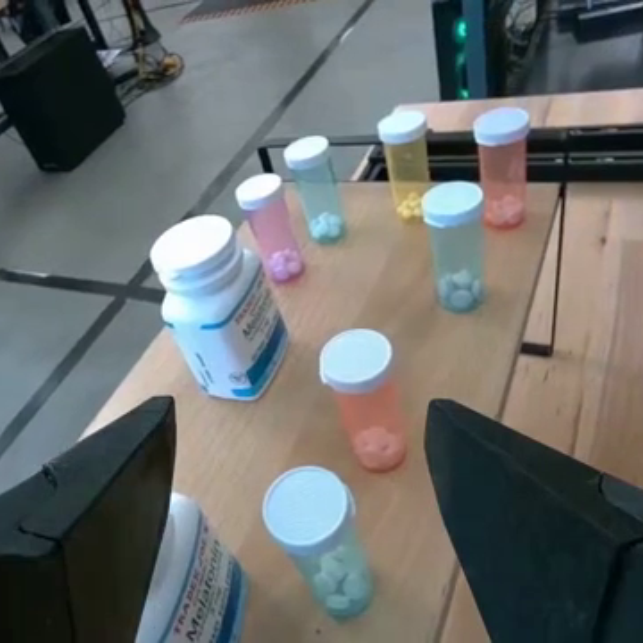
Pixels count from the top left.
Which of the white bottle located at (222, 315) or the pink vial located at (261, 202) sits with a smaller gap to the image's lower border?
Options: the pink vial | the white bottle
the white bottle
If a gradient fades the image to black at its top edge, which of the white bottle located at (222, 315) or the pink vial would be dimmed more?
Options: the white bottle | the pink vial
the pink vial
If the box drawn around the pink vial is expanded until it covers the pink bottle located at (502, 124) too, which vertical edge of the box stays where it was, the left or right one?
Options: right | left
left
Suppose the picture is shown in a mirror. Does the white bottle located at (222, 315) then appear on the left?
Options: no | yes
no
